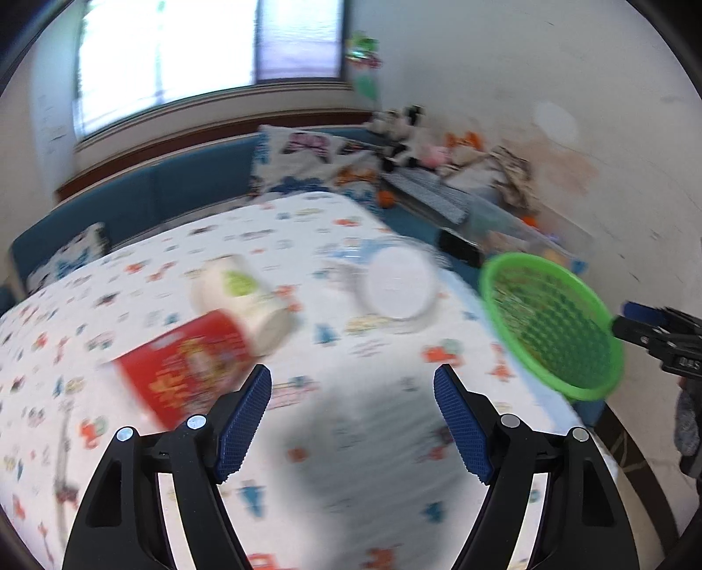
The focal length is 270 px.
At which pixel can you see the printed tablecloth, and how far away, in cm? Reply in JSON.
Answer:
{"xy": [360, 461], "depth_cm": 17.5}

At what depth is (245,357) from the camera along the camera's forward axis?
20.9cm

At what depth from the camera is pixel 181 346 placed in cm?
16.4

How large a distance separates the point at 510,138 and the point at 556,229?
1.348 ft

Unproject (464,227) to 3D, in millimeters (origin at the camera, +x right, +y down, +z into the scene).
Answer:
(423, -261, 913)

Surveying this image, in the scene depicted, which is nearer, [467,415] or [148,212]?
[467,415]

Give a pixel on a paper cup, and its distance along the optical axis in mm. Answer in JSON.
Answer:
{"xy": [246, 298], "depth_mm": 217}

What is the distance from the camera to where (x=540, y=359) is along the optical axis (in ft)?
1.449

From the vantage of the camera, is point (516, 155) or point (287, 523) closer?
point (287, 523)

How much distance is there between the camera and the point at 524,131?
73.8 centimetres

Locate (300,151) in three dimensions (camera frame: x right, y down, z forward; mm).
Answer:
(-213, -630, 1020)

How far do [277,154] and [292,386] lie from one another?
1.067m

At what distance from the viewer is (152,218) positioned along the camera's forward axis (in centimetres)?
93.8

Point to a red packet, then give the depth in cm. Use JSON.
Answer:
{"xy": [184, 373], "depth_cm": 15.6}

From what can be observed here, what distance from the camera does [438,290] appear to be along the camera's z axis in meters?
0.317

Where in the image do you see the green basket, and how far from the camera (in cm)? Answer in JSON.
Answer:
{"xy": [571, 347], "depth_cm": 36.9}

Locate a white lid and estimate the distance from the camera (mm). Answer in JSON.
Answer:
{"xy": [397, 285], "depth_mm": 270}

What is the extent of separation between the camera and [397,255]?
26.5 centimetres

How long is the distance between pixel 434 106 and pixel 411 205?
0.565 m

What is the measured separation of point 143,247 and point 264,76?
5.837ft

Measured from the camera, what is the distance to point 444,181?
998mm

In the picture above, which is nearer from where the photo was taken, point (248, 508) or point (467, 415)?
point (467, 415)
